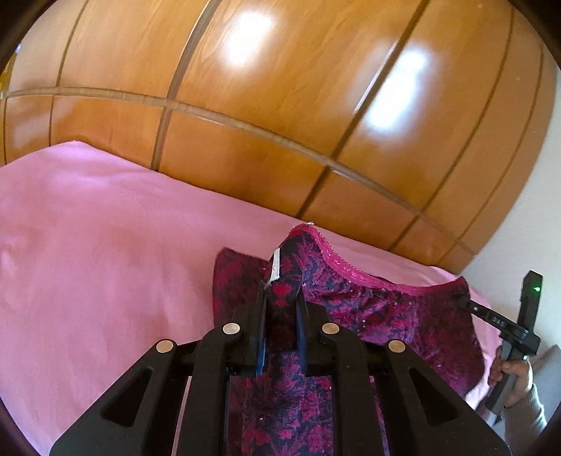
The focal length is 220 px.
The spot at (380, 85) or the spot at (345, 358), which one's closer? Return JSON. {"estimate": "spot at (345, 358)"}
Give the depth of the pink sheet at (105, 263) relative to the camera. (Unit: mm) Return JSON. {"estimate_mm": 185}
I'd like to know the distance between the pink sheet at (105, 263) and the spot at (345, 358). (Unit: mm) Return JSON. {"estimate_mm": 257}
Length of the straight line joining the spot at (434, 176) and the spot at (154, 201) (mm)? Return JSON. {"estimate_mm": 706}
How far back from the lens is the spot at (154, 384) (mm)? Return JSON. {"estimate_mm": 45}
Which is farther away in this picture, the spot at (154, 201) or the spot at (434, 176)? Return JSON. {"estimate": "spot at (434, 176)"}
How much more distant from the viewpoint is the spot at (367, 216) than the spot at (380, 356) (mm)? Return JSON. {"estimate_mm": 502}
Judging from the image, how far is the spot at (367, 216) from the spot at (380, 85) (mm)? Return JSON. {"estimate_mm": 353}
